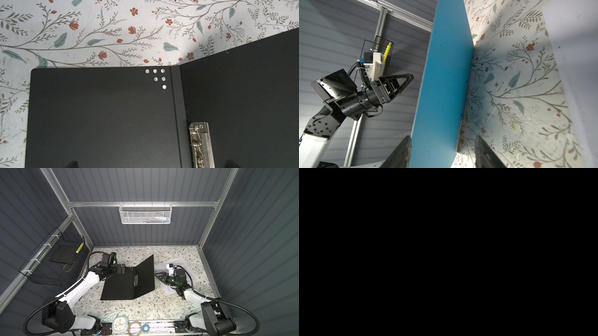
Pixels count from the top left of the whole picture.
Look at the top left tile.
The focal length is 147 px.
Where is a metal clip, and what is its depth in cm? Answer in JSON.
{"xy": [203, 158], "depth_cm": 23.8}
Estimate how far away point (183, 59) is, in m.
0.294
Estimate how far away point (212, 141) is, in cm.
23.1
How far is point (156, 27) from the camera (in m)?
0.299
